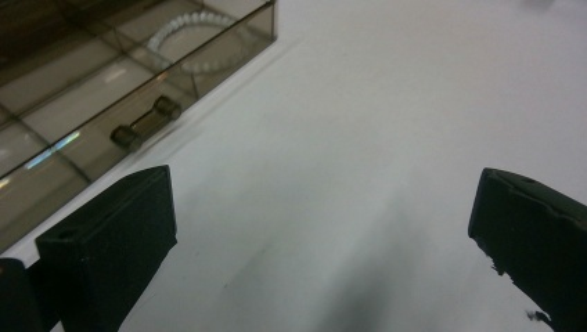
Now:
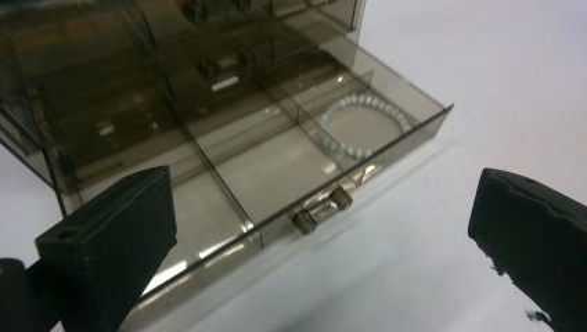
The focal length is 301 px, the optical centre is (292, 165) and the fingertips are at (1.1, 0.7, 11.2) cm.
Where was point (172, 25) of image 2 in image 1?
out of view
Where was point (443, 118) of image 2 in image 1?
[272, 14]
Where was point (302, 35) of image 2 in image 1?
out of view
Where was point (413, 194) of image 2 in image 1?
[257, 94]
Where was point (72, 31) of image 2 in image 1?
out of view
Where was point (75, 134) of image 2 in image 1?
out of view
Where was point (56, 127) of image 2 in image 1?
out of view
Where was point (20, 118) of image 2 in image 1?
out of view
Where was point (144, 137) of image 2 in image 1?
out of view
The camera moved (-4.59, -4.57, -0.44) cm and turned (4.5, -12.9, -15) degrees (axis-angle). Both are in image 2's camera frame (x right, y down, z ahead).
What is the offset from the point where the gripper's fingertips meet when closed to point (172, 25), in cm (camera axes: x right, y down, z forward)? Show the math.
In image 1: out of view, so can't triangulate
Estimated depth ≈ 15.1 cm
Right of the camera = (x - centre x) * depth / focal length = (172 - 292) * 15.1 / 301 = -6.0 cm
Down from the camera = (y - centre y) * depth / focal length = (25 - 165) * 15.1 / 301 = -7.0 cm
Offset = (right, down, depth) - fingertips = (-6.0, -7.0, 15.1) - (1.1, 0.7, 11.2) = (-7.1, -7.7, 3.9) cm
Between the fingers? no
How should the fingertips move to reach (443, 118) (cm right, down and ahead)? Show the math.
In image 1: (272, 14)
Lens distortion: small
Corrected for the turn = (272, 14) rotated by (-4.5, 12.9, 15) degrees = (376, 48)
Parallax in y = 48 - 118 = -70 px
Pixels from centre = 48 - 165 = -117 px
Depth = (focal length * move down - pixels from centre * move ahead) / parallax = (301 * (-4.57) - (-117) * (-0.44)) / (-70) = (-1375.57 - 51.48) / (-70) = -1427.05 / (-70) = 20.4 cm
Right of the camera ≈ 10.4 cm
Down from the camera ≈ -3.2 cm
Offset = (right, down, depth) - fingertips = (10.4, -3.2, 20.4) - (1.1, 0.7, 11.2) = (9.3, -3.9, 9.2) cm
Between the fingers? no
